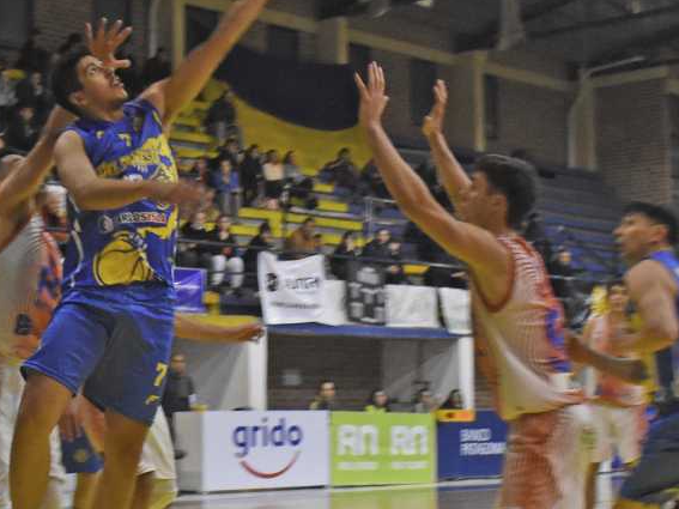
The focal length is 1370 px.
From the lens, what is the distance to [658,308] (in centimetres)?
485

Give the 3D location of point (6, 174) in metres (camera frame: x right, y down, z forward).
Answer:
(-1.27, -0.31, 5.21)

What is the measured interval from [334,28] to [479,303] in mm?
24959

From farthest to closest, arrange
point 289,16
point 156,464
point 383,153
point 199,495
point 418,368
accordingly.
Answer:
point 289,16 → point 418,368 → point 199,495 → point 156,464 → point 383,153

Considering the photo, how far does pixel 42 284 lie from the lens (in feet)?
16.7

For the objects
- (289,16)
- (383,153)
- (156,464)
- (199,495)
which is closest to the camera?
(383,153)

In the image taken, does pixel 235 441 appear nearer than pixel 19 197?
No

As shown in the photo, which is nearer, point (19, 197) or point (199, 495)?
point (19, 197)

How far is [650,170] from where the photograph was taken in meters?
33.4

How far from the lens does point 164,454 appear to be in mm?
6628

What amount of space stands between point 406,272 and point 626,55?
13.9 m

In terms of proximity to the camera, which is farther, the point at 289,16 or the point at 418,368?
the point at 289,16

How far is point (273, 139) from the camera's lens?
25991 millimetres

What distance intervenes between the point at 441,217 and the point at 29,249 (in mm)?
1831

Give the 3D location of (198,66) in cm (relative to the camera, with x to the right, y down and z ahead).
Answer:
(-50, -66, 480)

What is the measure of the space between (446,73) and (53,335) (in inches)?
1079

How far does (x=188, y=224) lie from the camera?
18.8 m

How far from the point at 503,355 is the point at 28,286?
186 cm

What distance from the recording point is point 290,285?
19.3 m

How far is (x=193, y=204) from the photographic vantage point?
3902 millimetres

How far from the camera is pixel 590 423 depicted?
8805mm

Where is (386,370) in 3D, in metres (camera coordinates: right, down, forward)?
(0.80, 1.99, 23.43)

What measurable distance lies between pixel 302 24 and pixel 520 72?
6.62 metres
